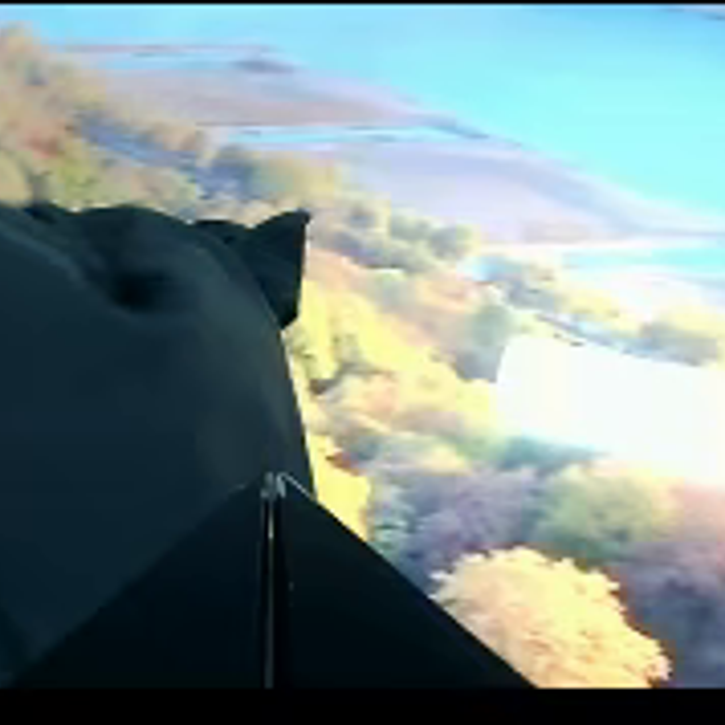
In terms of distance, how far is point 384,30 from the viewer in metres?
0.587

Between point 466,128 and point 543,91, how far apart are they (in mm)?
47

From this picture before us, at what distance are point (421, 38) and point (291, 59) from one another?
81mm

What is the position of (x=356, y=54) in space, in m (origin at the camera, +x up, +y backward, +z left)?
(0.189, -0.583, 0.004)

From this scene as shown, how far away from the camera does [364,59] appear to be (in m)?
0.581

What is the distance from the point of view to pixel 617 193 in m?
0.516

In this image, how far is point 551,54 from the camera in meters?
0.558

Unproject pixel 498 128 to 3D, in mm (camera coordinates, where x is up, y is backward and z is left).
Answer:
(132, -544, -76)

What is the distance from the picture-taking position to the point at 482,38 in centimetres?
57.1

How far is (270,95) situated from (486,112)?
0.133 m

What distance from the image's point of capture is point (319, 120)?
56.8 cm

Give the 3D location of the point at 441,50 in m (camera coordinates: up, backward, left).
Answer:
(0.186, -0.573, -0.046)

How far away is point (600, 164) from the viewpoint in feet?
1.720

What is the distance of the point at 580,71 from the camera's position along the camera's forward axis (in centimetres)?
55.1

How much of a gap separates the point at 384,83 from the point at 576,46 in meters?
0.110

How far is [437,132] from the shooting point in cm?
55.0
